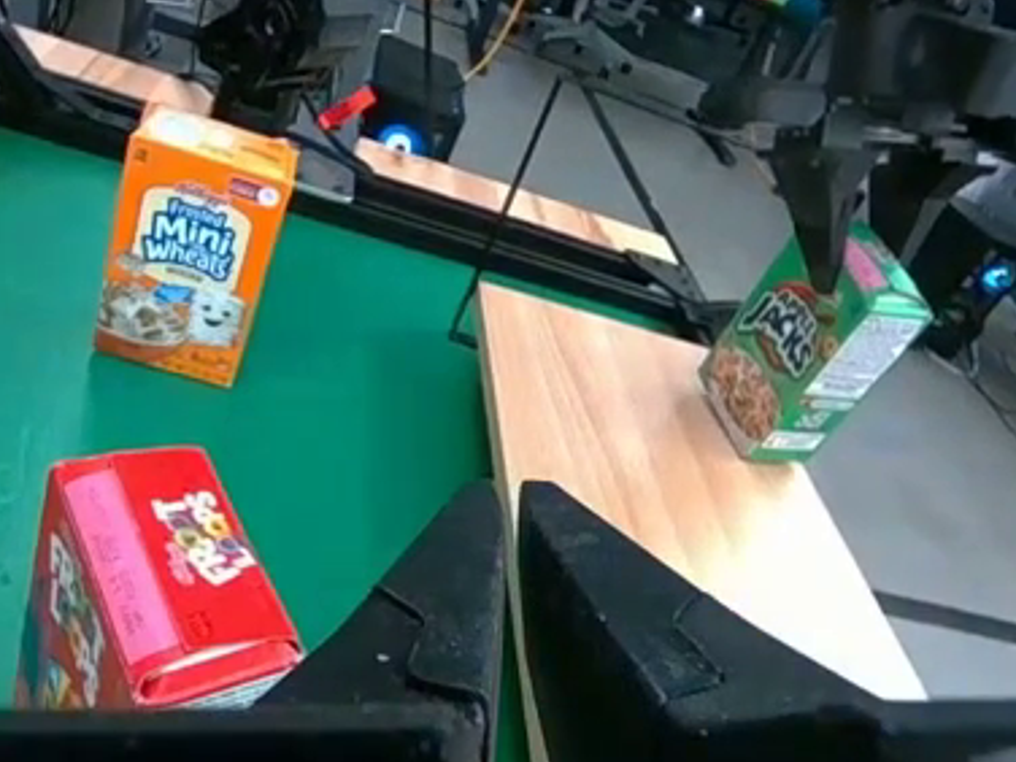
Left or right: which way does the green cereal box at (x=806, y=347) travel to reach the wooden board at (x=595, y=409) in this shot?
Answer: left
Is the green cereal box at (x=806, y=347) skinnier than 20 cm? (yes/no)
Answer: yes
